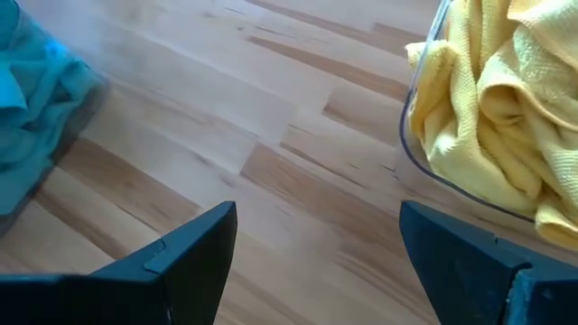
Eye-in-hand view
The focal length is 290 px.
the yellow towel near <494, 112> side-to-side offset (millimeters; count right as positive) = 115
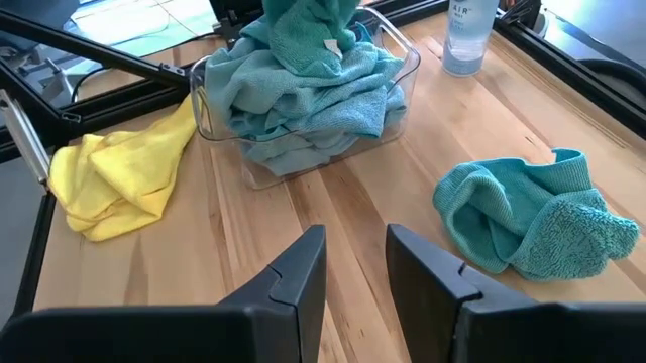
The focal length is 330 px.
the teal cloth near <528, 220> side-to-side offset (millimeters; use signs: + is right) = 167
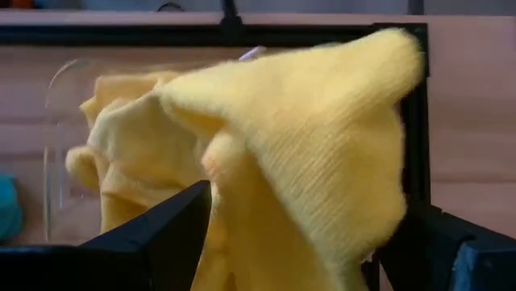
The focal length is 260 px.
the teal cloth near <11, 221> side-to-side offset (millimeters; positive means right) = -287
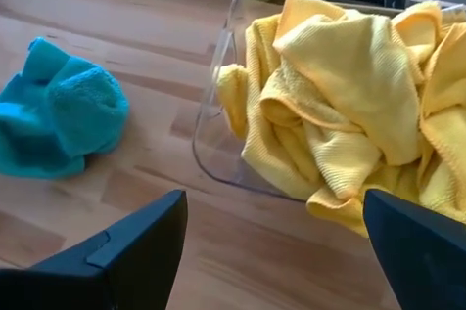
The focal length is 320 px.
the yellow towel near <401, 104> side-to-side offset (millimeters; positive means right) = 85
